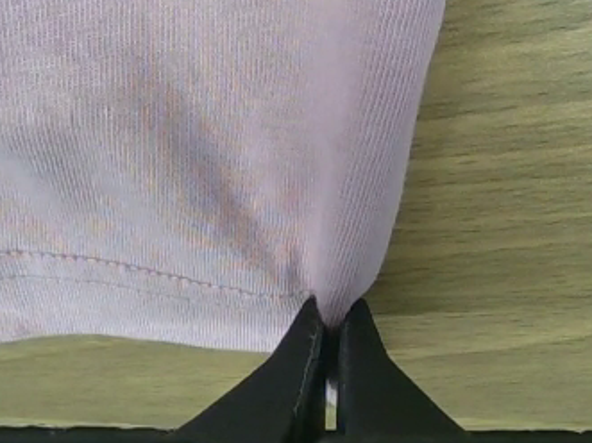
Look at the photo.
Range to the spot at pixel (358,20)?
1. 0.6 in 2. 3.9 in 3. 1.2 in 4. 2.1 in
2. 3.9 in
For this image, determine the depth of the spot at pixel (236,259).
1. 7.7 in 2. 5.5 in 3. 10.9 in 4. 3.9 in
2. 5.5 in
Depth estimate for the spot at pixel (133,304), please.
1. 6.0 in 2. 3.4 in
1. 6.0 in
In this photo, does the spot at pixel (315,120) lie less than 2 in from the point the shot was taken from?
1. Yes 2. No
2. No
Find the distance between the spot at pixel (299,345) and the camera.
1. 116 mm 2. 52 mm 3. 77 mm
1. 116 mm
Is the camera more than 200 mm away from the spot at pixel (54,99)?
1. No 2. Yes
1. No
